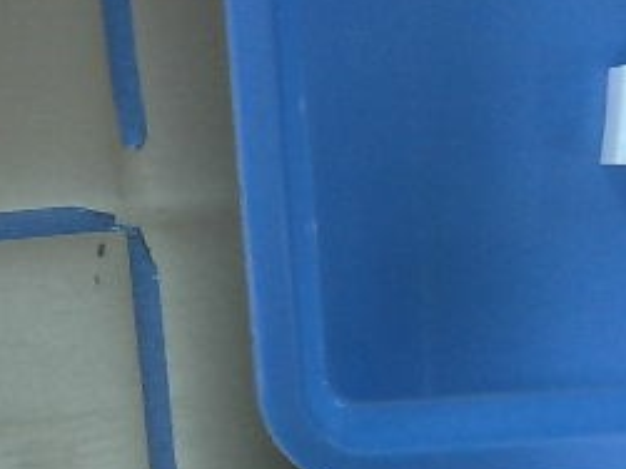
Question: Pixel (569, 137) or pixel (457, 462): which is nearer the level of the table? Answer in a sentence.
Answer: Pixel (569, 137) is lower.

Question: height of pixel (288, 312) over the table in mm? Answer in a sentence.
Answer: It's 31 mm up.

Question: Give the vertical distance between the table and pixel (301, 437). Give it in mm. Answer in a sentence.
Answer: Its height is 32 mm.

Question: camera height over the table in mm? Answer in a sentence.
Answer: It's 415 mm up.

